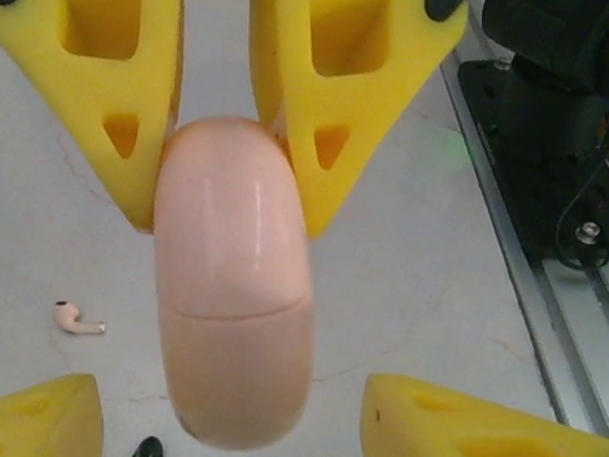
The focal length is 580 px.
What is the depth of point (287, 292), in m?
0.067
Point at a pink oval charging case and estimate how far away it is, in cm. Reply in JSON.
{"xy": [232, 266], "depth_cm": 6.6}
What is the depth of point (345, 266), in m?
0.354
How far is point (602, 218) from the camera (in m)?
0.347
